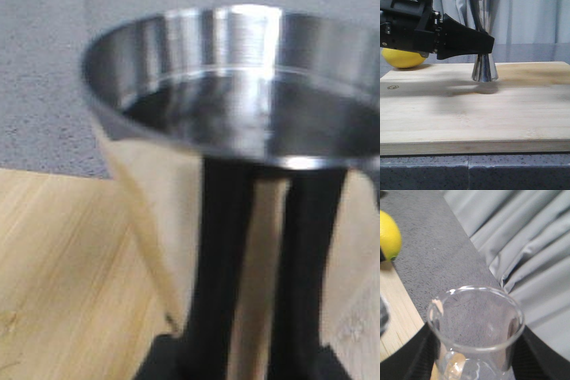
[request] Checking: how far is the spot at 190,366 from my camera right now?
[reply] About 9.1 centimetres from the camera.
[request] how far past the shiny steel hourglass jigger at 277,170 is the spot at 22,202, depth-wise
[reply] Approximately 24.7 centimetres.
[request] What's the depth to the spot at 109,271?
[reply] Roughly 26.5 centimetres from the viewpoint.
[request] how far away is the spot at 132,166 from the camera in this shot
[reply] Around 6.9 centimetres.
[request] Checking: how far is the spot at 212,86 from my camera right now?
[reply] Approximately 9.8 centimetres.
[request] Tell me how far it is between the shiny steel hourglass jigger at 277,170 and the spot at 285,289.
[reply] Estimated: 1.8 centimetres.
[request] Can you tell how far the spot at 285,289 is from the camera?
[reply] I'd say 7.2 centimetres.
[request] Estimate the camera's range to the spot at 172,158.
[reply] I'd estimate 6.3 centimetres.
